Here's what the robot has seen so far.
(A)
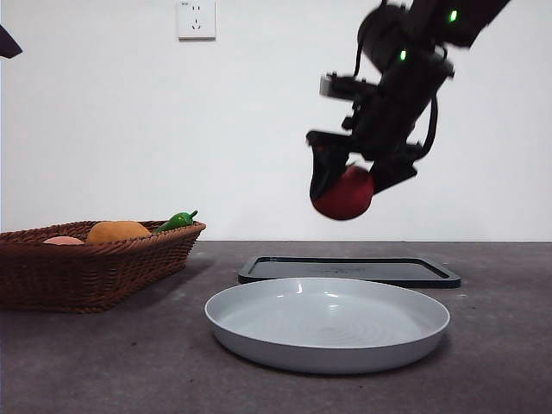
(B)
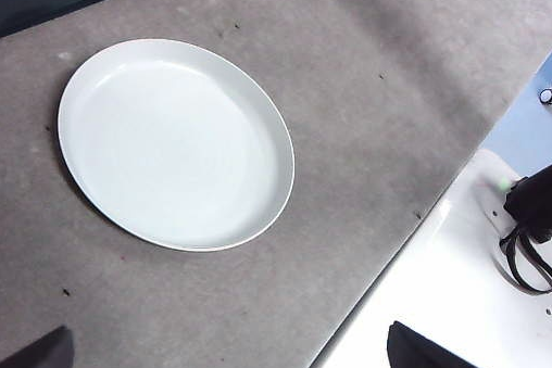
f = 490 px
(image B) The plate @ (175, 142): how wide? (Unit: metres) 0.188 m
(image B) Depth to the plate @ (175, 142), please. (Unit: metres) 0.392 m
